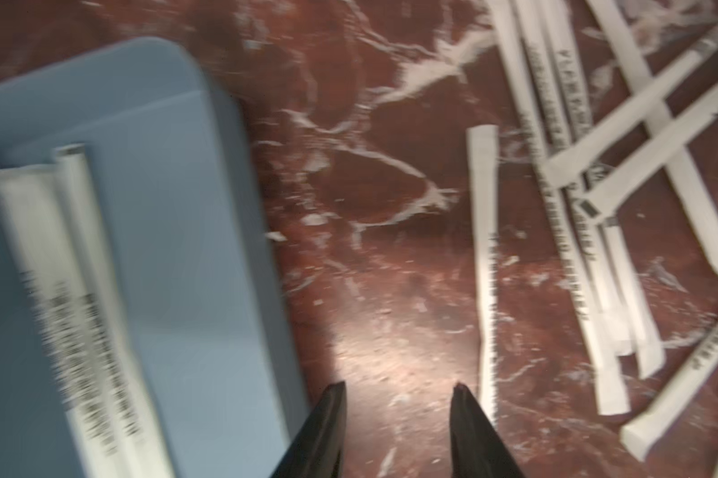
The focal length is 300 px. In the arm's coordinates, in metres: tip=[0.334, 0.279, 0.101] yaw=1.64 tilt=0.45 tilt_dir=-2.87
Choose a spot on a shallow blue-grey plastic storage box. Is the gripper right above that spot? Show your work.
Shallow blue-grey plastic storage box: at (133, 100)
Going straight down, the gripper lands at: (411, 313)
Offset right in the image ≈ -0.162 m
Offset up in the image ≈ 0.116 m
Image right, in the arm's axes = (cos(yaw), sin(yaw)) = (cos(1.64), sin(1.64)) = (-0.069, 0.998)
Image up, in the arm's axes = (-sin(yaw), cos(yaw)) = (-0.998, -0.069)
Move = offset right * image right + offset up * image up = -0.162 * (-0.069, 0.998) + 0.116 * (-0.998, -0.069) = (-0.105, -0.170) m
Target = tip + move = (0.334, 0.279) + (-0.105, -0.170) = (0.229, 0.109) m
Length of the move = sqrt((-0.105)^2 + (-0.170)^2) = 0.200 m
Lined up (within 0.02 m)? 0.200 >= 0.02, so no
